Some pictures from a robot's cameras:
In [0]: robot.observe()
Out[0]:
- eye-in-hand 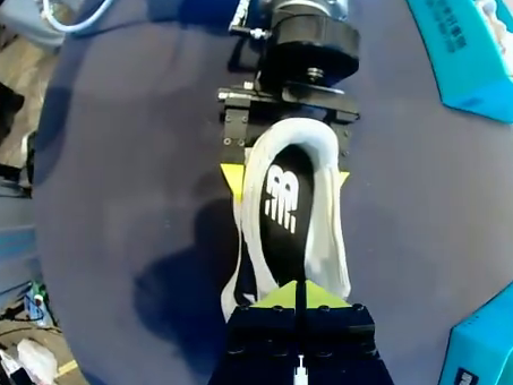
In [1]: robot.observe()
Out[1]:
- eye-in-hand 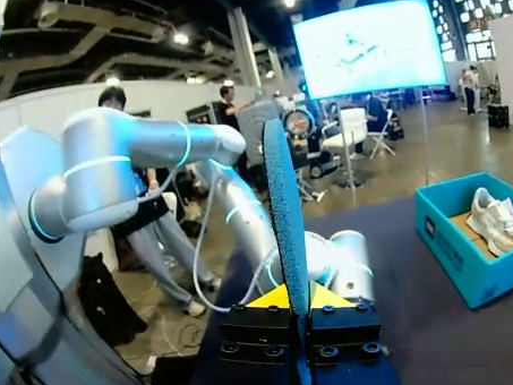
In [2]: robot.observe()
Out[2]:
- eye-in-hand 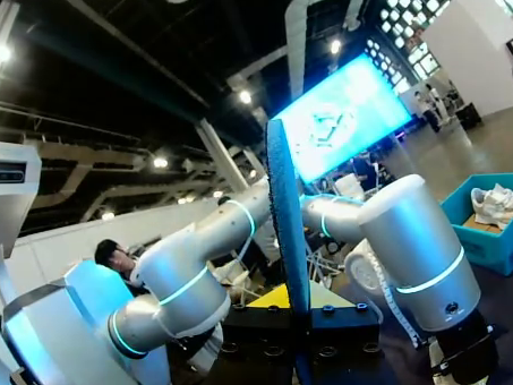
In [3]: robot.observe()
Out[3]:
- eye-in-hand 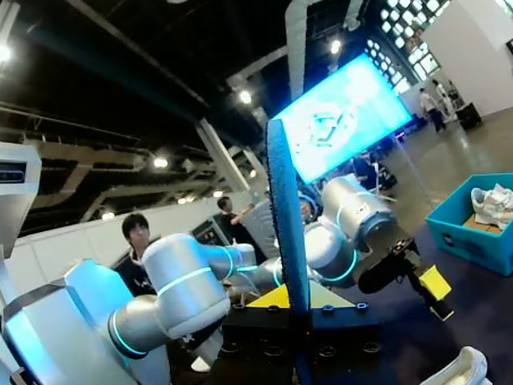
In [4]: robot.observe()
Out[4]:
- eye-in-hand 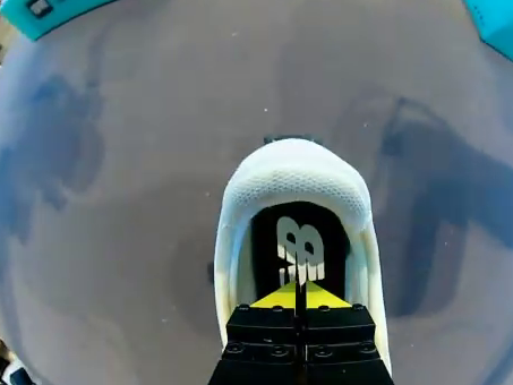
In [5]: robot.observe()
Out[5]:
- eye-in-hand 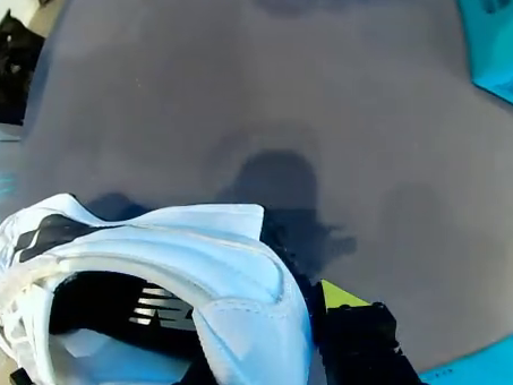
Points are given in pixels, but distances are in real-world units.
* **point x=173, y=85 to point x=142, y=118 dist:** 0.04 metres.
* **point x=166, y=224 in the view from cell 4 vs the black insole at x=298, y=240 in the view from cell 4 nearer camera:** The black insole at x=298, y=240 in the view from cell 4.
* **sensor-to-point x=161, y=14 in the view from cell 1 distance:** 3.95 metres.
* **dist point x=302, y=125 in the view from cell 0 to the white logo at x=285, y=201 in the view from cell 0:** 0.09 metres.
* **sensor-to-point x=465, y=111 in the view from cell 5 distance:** 0.17 metres.
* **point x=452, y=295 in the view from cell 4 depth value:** 0.16 metres.
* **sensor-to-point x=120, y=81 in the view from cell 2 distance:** 3.76 metres.
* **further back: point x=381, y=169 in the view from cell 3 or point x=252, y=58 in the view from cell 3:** Point x=252, y=58 in the view from cell 3.
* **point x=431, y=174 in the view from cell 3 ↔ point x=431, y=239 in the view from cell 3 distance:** 3.49 metres.
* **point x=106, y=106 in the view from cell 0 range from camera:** 0.25 metres.
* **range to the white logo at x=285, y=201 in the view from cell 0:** 0.22 metres.
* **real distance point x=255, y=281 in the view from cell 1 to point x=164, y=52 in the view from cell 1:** 6.40 metres.
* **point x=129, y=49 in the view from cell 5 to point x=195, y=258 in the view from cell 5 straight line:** 0.25 metres.
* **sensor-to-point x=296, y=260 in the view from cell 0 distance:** 0.22 metres.
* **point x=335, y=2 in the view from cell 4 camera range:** 0.18 metres.
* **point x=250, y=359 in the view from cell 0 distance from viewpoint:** 0.06 metres.
